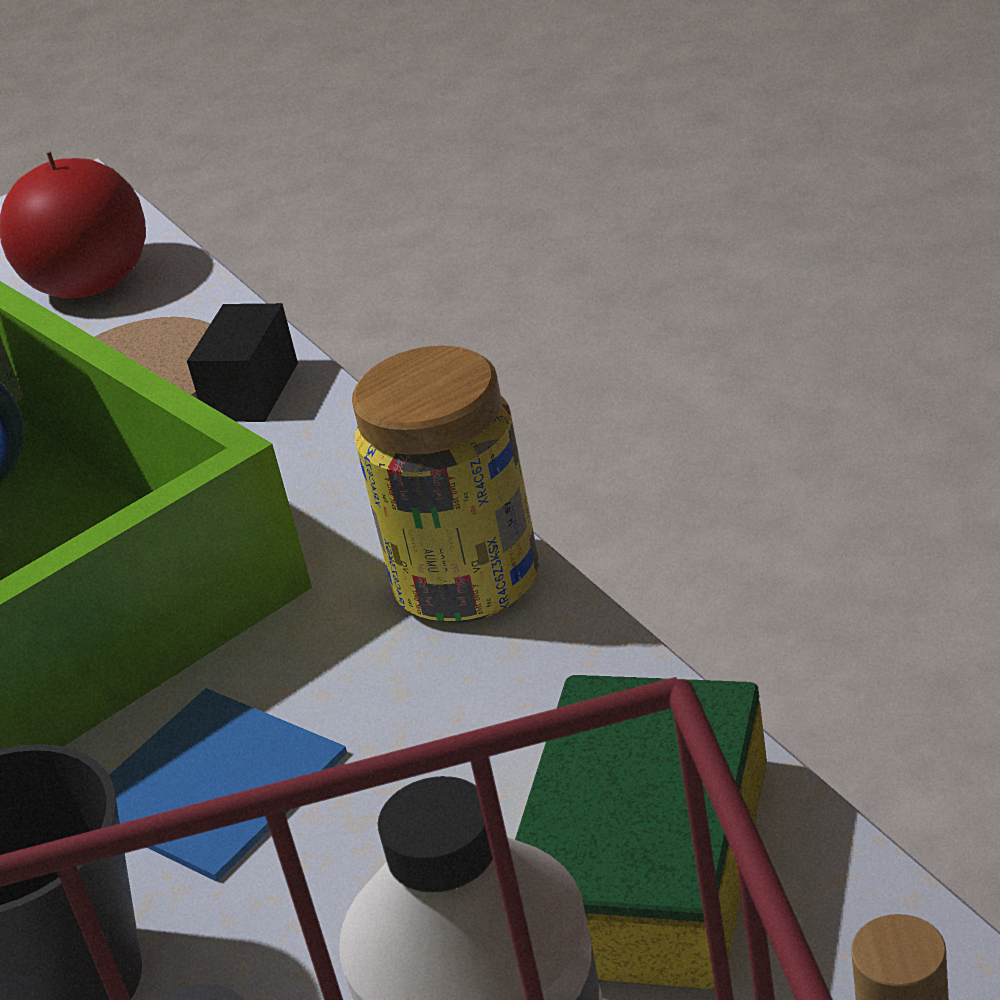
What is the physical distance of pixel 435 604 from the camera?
32.49 inches

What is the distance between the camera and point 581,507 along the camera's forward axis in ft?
6.983

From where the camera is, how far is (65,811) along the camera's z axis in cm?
70.6

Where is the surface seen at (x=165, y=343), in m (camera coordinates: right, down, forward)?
(-0.171, -0.080, 1.051)

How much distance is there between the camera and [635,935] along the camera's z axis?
65.5cm

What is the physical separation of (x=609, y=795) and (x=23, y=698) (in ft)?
0.803

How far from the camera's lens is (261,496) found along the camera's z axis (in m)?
0.834

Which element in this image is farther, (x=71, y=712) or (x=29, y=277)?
(x=29, y=277)

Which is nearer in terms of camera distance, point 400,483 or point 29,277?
point 400,483

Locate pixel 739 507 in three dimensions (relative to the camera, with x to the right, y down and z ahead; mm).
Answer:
(243, 8, 2085)

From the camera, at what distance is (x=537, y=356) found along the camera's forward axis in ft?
7.802

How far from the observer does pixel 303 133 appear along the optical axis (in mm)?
2966

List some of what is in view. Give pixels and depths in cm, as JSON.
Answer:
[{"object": "tile", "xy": [212, 767], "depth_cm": 78.5}, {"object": "jar", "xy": [445, 483], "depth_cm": 78.9}]

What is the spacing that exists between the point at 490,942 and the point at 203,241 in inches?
89.87

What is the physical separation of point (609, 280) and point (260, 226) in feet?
1.749

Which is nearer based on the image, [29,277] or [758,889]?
[758,889]

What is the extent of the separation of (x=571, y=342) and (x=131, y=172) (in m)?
0.880

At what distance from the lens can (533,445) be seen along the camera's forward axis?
2.234 metres
